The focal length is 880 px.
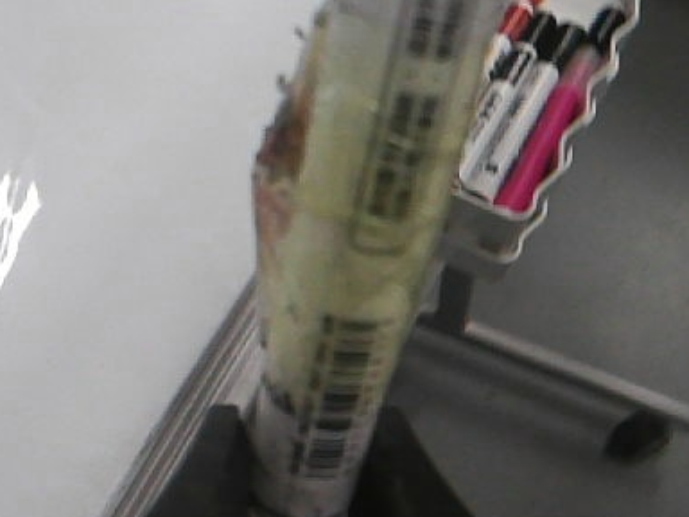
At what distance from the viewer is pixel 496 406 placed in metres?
1.13

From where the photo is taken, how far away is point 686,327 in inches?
47.95

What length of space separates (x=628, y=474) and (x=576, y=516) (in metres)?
0.09

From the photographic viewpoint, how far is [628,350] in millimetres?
1197

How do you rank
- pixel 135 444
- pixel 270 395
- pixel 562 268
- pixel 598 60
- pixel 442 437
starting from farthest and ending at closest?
pixel 562 268 > pixel 442 437 > pixel 598 60 > pixel 135 444 > pixel 270 395

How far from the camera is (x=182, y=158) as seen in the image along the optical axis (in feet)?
0.72

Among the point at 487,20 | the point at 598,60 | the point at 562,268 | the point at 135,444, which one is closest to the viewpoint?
the point at 487,20

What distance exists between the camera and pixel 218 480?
9.2 centimetres

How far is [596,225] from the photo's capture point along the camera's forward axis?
4.257 ft

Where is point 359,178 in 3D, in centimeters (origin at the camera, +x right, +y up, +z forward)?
(0.1, 0.6, 7.0)

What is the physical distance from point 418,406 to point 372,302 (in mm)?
1071

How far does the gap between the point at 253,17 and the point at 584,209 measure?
1.14 metres

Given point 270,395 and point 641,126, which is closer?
point 270,395

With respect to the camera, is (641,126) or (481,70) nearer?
(481,70)

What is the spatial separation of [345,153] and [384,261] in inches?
0.41

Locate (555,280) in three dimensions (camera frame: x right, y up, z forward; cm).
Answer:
(29.2, -3.1, 124.9)

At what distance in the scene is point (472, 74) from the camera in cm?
6.6

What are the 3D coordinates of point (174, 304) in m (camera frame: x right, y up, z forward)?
(-0.041, -0.011, 0.213)

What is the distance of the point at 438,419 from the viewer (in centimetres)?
112.0

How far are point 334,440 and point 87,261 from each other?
12.5 centimetres

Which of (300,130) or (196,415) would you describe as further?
(196,415)

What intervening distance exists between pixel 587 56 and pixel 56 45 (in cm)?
35.8

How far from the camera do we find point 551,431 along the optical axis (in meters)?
1.12
